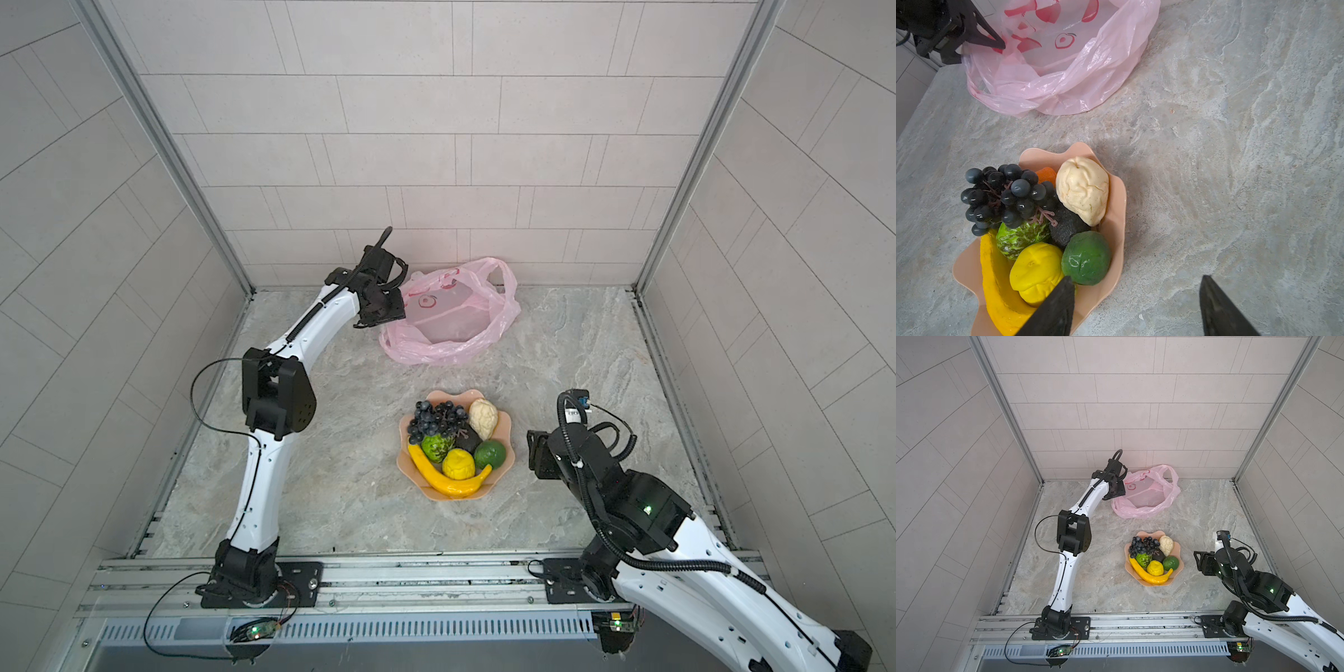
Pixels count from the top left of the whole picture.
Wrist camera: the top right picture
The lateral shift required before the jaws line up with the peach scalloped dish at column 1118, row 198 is 0.7 in to the left.
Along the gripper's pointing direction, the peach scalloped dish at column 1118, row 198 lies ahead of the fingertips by 5.6 in.
